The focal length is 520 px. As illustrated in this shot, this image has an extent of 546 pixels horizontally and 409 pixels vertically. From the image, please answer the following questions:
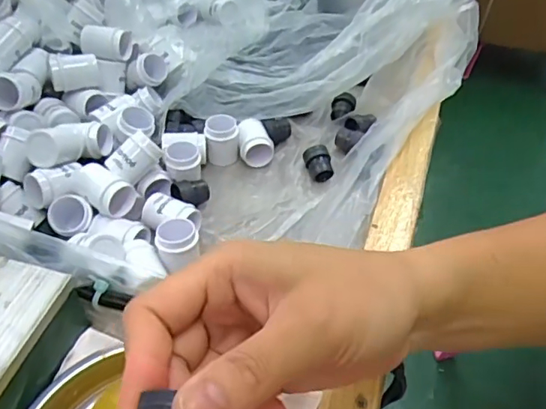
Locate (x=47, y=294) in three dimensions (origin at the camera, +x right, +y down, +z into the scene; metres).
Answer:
(-0.117, 0.047, 0.268)

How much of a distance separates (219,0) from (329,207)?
255mm

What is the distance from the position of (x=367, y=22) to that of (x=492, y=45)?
120.5 cm

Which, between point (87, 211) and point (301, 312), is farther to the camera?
point (87, 211)

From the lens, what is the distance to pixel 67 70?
0.391 meters

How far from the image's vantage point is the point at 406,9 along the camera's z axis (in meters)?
0.425

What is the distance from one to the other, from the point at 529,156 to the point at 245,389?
1.481 metres

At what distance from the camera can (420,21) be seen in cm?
45.4

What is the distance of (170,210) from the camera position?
0.350 meters

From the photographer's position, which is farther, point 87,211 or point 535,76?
point 535,76

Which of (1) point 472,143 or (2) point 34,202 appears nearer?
(2) point 34,202

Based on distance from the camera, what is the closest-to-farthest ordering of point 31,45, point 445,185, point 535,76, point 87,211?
point 87,211 → point 31,45 → point 445,185 → point 535,76

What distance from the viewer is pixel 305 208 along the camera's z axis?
1.255 feet

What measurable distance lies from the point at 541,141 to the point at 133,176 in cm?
141.7

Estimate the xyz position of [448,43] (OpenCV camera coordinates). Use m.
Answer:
(0.163, -0.149, 0.478)

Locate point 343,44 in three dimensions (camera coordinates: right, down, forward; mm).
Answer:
(59, -134, 433)

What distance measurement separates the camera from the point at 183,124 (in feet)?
1.389

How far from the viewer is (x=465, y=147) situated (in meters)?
1.338

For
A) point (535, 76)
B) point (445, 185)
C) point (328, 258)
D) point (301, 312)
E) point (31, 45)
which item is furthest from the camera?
point (535, 76)

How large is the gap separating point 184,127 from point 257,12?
0.162 meters

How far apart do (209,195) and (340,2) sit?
0.821 ft

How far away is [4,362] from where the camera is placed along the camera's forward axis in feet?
0.795

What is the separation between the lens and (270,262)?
19.4 cm
